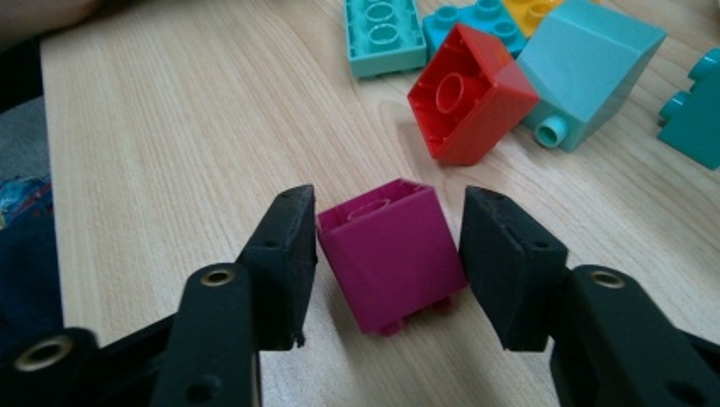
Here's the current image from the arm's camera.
### Trimming the picture strip by strip from its bottom, does the dark teal brick at pixel 695,109 survive longer than the magenta brick at pixel 391,255?
a) no b) yes
b) yes

### Reading this photo left to right like a line of text, which comes first, the teal sloped brick at pixel 586,72 or the red brick at pixel 469,95?
a) the red brick b) the teal sloped brick
a) the red brick

### To help someone find the dark teal brick at pixel 695,109, should I tell them to look right of the teal sloped brick at pixel 586,72 in the image?
a) no b) yes
b) yes

### To push the red brick at pixel 469,95 toward the dark teal brick at pixel 695,109, which side of the red brick at pixel 469,95 does my hand go on, left or right, from the camera's view?
a) left b) right
a) left

